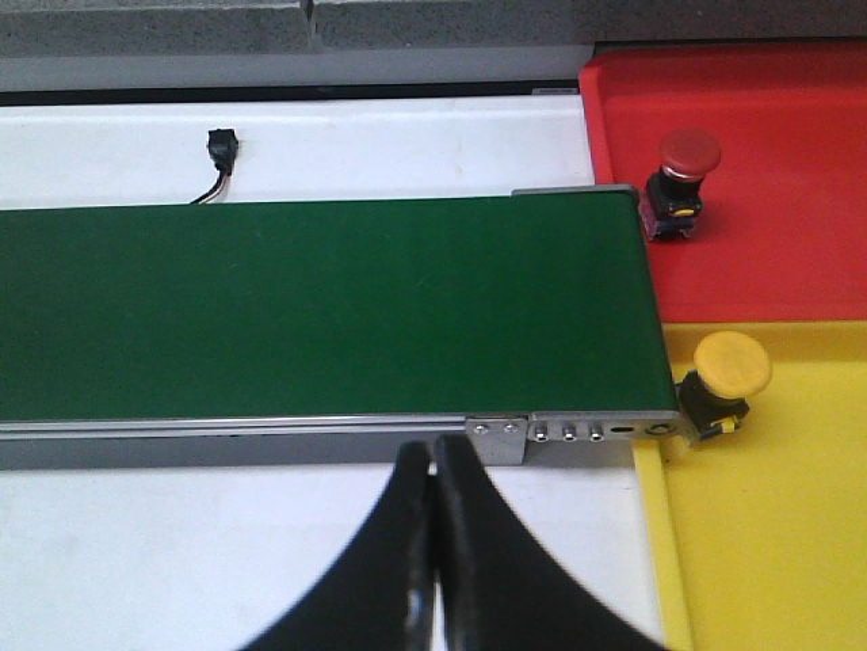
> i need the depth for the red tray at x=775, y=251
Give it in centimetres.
47.1 centimetres from the camera.
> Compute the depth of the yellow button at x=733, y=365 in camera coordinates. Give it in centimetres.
Close to 34.3 centimetres.
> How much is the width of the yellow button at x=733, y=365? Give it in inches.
roughly 1.4 inches
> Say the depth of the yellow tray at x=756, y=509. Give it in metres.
Close to 0.376 metres.
